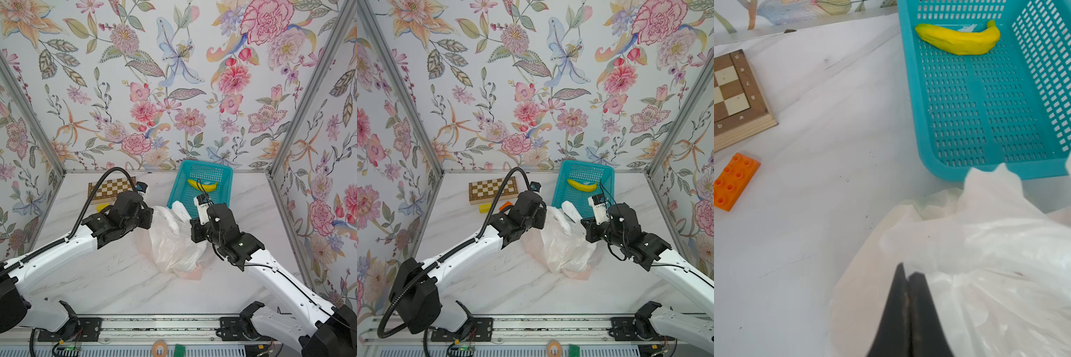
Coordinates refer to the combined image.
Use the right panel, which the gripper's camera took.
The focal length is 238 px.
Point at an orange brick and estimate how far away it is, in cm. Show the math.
Location: (732, 181)
Edges: (720, 174), (744, 189)
Span in pixels = sqrt((744 - 720)^2 + (189 - 174)^2) = 28 px
Real span ≈ 3.6 cm
Distance from the camera = focal length * real span / span in pixels = 238 * 3.6 / 28 = 30.6 cm
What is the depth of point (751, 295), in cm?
25.6
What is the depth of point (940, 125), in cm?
36.7
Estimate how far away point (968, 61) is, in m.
0.424
